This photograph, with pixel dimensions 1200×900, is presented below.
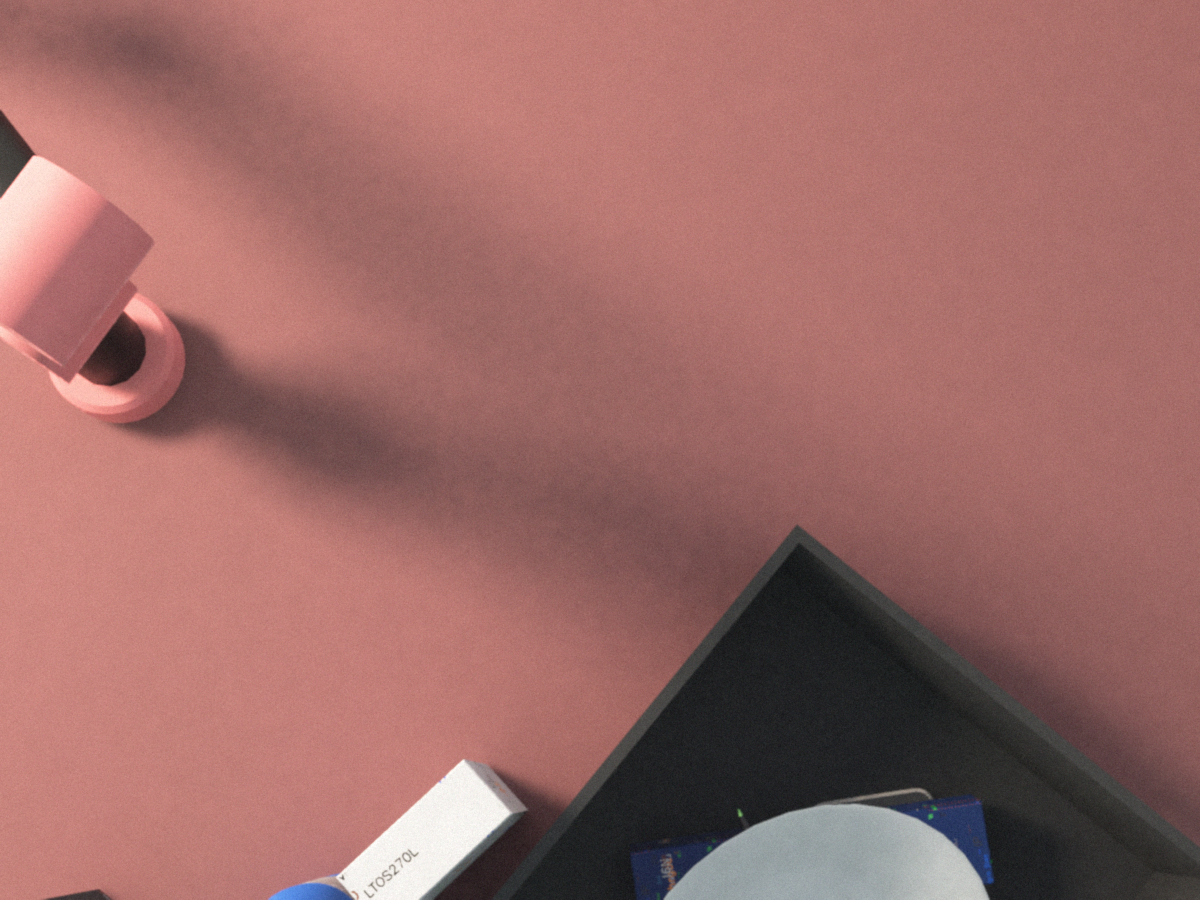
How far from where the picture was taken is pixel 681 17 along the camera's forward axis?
1162 millimetres

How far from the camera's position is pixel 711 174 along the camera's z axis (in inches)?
44.93

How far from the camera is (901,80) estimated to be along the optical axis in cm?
115.2

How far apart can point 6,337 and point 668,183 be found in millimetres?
425

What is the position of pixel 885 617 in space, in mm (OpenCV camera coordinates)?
(158, 93, 980)

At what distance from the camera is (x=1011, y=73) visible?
3.782 feet

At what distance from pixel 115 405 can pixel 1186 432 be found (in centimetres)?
66.4

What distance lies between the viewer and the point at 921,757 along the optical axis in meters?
1.067

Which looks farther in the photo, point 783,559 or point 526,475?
point 526,475

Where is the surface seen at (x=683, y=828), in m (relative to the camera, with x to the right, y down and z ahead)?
(0.050, 0.227, 1.060)

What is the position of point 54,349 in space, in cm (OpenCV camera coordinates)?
(-22.5, -4.2, 72.9)

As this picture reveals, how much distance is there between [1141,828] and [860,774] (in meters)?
0.170

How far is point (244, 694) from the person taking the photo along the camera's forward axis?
108.0 centimetres

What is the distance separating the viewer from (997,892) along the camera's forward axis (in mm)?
1051

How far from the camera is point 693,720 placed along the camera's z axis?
1.072m

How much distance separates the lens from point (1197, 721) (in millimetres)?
1072

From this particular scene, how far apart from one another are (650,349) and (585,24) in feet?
0.735

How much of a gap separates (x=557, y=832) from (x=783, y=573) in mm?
236

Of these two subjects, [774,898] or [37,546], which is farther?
[37,546]

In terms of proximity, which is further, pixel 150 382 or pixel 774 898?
pixel 150 382

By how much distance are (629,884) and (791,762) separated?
0.398ft
